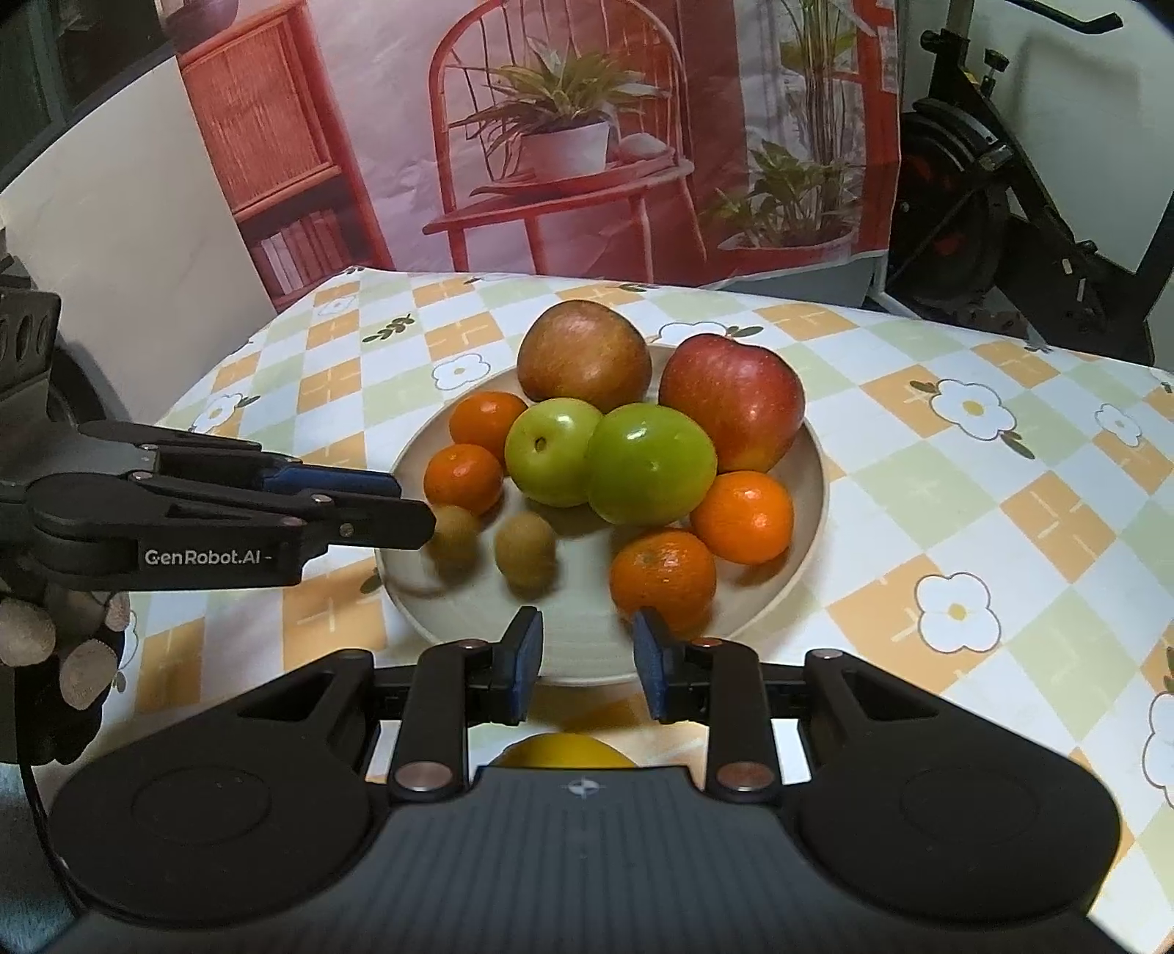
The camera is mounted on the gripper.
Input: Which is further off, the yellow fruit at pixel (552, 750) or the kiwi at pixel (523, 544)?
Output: That would be the kiwi.
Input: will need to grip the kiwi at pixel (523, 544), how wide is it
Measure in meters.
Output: Somewhere near 0.024 meters.
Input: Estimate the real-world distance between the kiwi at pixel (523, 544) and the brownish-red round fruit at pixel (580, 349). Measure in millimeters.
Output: Just about 94 millimeters.
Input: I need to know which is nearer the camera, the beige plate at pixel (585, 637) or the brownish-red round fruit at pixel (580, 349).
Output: The beige plate sits closer.
